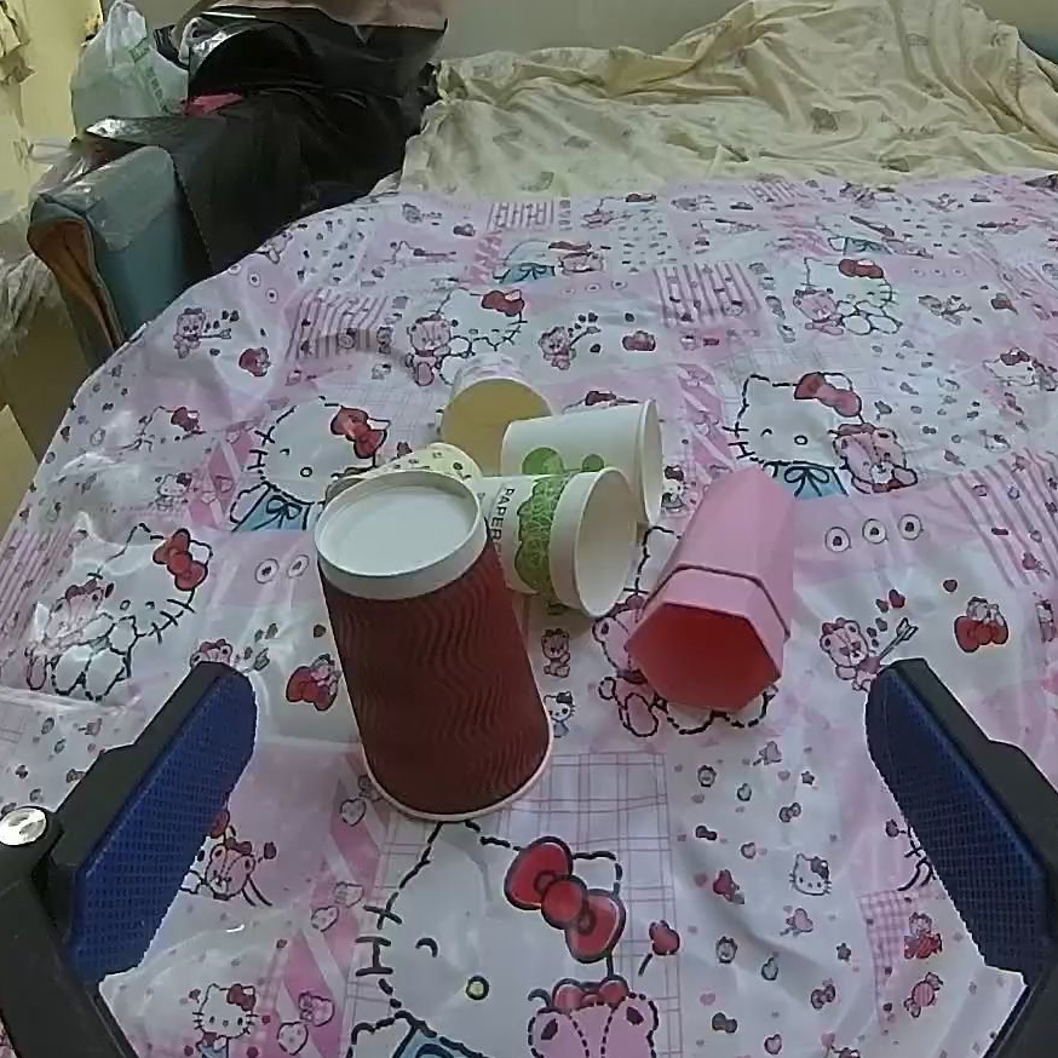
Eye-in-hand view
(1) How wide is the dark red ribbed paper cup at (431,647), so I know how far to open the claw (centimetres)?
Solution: Roughly 6.6 cm.
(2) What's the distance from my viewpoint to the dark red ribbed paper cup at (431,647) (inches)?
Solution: Around 9.4 in.
